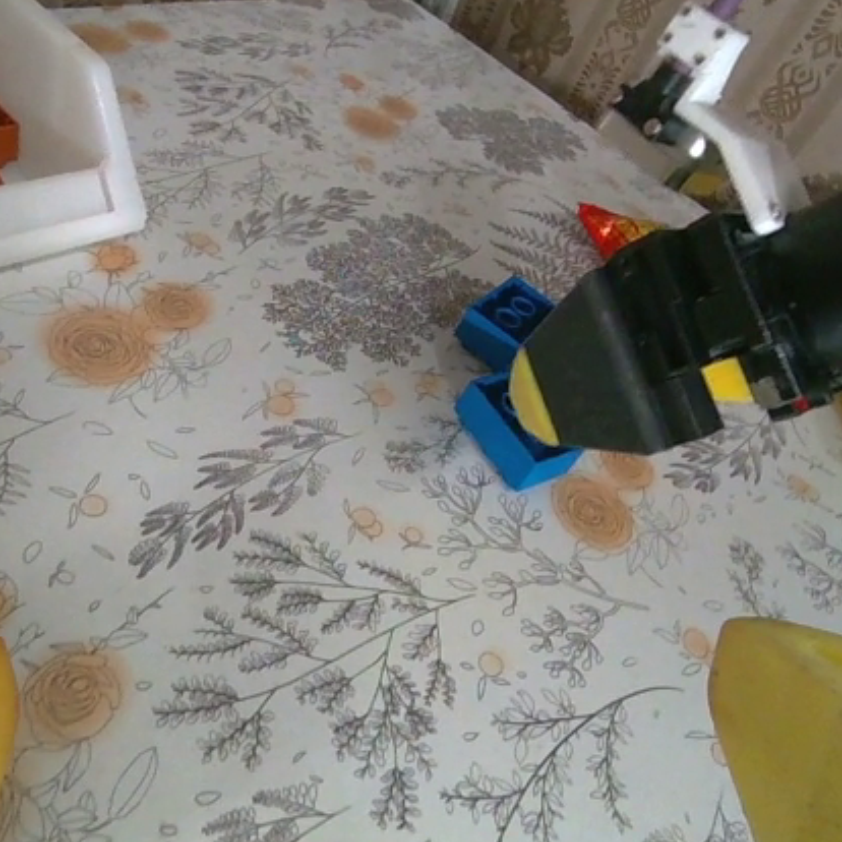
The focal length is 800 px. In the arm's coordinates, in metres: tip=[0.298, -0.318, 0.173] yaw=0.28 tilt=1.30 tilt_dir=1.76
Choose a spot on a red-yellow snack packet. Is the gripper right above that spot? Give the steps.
Red-yellow snack packet: pixel (609, 228)
Going straight down, the gripper lands: below the picture
Error right in the picture ≈ 0.205 m
Error up in the picture ≈ 0.379 m
Picture right, in the arm's axes = (cos(yaw), sin(yaw)) = (cos(0.28), sin(0.28)) = (0.961, 0.276)
Picture up, in the arm's axes = (-sin(yaw), cos(yaw)) = (-0.276, 0.961)
Move = error right × picture right + error up × picture up = 0.205 × (0.961, 0.276) + 0.379 × (-0.276, 0.961) = (0.092, 0.421) m
Target = tip + move = (0.298, -0.318) + (0.092, 0.421) = (0.390, 0.103) m
Length of the move = √(0.092² + 0.421²) = 0.431 m
Lined up (within 0.02 m)? 0.431 ≥ 0.02, so no
